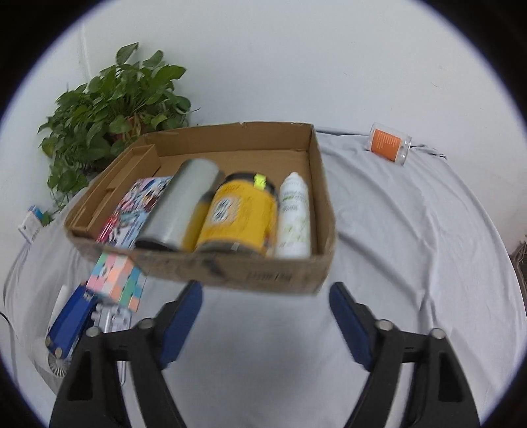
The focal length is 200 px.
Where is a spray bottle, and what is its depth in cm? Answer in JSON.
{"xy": [294, 217], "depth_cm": 24.9}
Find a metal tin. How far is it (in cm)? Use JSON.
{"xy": [181, 204], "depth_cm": 23.2}
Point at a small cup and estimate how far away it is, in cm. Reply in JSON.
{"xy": [389, 143], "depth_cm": 39.4}
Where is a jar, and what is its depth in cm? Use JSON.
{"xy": [240, 214], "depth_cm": 21.0}
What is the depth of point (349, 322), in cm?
7.8
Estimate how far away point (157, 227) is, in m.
0.207
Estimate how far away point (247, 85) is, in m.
0.469
